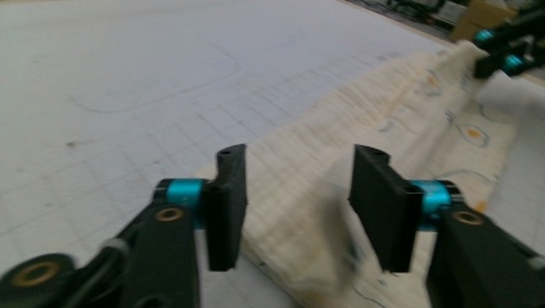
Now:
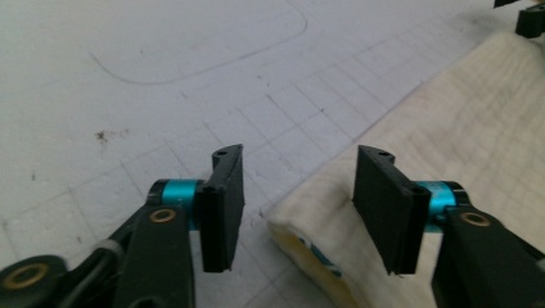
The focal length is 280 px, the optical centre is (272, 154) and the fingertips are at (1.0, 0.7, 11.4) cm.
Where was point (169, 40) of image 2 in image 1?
[127, 83]
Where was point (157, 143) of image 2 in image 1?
[111, 147]
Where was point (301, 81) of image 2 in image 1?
[227, 104]
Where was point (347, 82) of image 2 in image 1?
[264, 103]
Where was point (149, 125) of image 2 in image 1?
[107, 136]
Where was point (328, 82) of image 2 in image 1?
[248, 104]
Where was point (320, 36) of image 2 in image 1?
[248, 74]
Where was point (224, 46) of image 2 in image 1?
[169, 85]
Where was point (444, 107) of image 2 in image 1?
[328, 112]
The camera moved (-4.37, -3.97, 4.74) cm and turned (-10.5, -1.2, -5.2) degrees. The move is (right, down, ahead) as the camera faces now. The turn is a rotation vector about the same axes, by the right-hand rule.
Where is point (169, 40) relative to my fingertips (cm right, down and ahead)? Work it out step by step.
Match in image 1: (127, 83)
Lens distortion: small
With the camera's turn undone = (127, 83) rotated by (10.5, 1.2, 5.2) degrees = (134, 12)
Disparity in x = 134 - 169 = -35 px
Pixels from centre = 134 - 272 = -138 px
Depth = (focal length * move right - pixels from centre * move ahead) / disparity = (280 * (-4.37) - (-138) * 4.74) / (-35) = (-1223.6 - (-654.12)) / (-35) = -569.48 / (-35) = 16.3 cm
Right of the camera = (x - centre x) * depth / focal length = (169 - 272) * 16.3 / 280 = -6.0 cm
Down from the camera = (y - centre y) * depth / focal length = (40 - 154) * 16.3 / 280 = -6.6 cm
Offset = (right, down, depth) - fingertips = (-6.0, -6.6, 16.3) - (1.0, 0.7, 11.4) = (-7.0, -7.3, 4.9) cm
Would closing now pinch that exact spot? no
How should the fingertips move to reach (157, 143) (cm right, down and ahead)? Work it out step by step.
Match in image 1: (111, 147)
Lens distortion: small
With the camera's turn undone = (111, 147) rotated by (10.5, 1.2, 5.2) degrees = (118, 81)
Disparity in y = 81 - 143 = -62 px
Pixels from centre = 81 - 154 = -73 px
Depth = (focal length * move down - pixels from centre * move ahead) / disparity = (280 * (-3.97) - (-73) * 4.74) / (-62) = (-1111.6 - (-346.02)) / (-62) = -765.58 / (-62) = 12.3 cm
Right of the camera = (x - centre x) * depth / focal length = (157 - 272) * 12.3 / 280 = -5.1 cm
Down from the camera = (y - centre y) * depth / focal length = (143 - 154) * 12.3 / 280 = -0.5 cm
Offset = (right, down, depth) - fingertips = (-5.1, -0.5, 12.3) - (1.0, 0.7, 11.4) = (-6.1, -1.2, 0.9) cm
Would closing now pinch that exact spot? no
